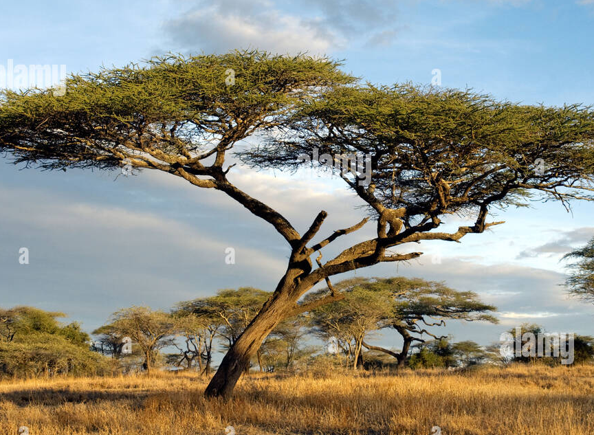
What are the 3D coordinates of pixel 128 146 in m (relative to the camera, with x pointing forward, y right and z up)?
(13.34, -3.58, 1.54)

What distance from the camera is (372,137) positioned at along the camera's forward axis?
43.0ft

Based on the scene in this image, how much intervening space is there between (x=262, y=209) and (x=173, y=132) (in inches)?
103

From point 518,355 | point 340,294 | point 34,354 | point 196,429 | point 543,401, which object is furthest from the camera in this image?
point 518,355

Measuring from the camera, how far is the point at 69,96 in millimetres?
12261

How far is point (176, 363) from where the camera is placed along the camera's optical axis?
41486 mm

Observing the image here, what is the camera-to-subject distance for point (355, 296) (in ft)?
102

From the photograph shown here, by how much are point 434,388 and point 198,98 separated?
28.1 feet

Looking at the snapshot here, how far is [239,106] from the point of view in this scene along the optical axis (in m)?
13.2

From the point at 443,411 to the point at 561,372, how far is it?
16.2 m

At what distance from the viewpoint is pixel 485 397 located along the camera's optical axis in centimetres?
1213

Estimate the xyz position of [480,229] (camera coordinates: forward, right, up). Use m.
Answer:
(13.78, 4.17, -0.28)

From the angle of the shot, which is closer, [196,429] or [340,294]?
[196,429]

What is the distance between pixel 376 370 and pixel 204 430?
2146 cm

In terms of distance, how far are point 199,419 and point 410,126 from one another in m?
6.65

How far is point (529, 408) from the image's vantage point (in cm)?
1025

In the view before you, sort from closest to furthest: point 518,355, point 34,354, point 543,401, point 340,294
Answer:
point 543,401
point 340,294
point 34,354
point 518,355

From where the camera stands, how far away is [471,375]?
22161 millimetres

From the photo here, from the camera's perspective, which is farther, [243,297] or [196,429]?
[243,297]

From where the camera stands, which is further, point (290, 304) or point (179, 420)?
point (290, 304)

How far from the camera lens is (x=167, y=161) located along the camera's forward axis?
13470mm

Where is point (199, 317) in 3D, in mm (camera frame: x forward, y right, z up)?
(34950, -5437, -5552)

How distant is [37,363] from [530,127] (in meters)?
27.4
